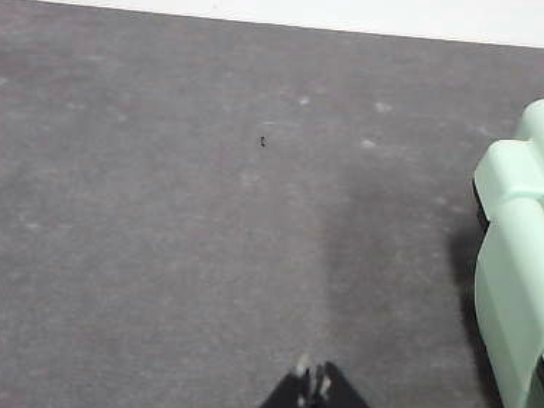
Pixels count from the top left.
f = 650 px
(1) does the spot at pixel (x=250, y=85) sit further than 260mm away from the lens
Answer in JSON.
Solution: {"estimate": true}
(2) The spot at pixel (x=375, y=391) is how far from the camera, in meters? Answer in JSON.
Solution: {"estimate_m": 0.271}
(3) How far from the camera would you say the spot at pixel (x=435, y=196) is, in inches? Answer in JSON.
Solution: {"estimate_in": 16.1}
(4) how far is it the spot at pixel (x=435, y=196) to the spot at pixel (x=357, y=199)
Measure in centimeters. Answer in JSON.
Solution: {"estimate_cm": 5.1}
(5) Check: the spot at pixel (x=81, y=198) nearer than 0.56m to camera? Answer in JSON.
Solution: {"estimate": true}
